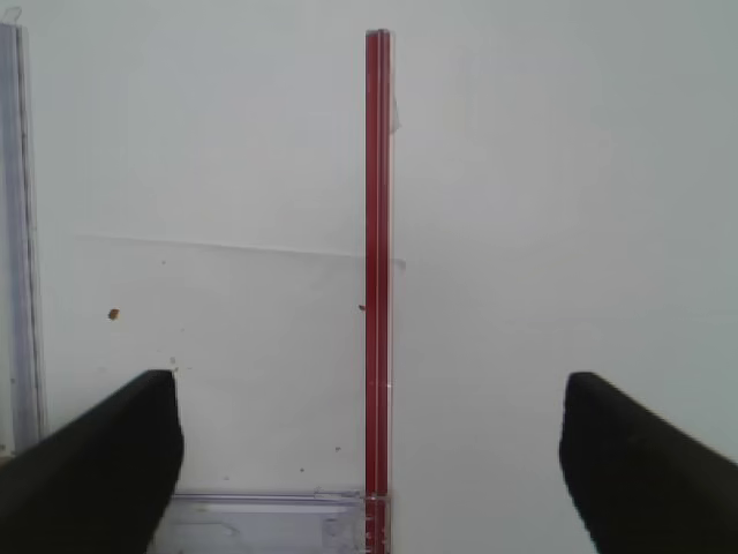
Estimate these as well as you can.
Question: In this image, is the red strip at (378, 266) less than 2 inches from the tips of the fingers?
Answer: No

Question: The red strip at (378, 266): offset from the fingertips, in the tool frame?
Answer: Right 0.2 inches, then down 0.9 inches, then forward 5.5 inches

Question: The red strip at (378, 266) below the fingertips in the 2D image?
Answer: No

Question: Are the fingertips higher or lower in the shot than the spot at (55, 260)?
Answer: Lower

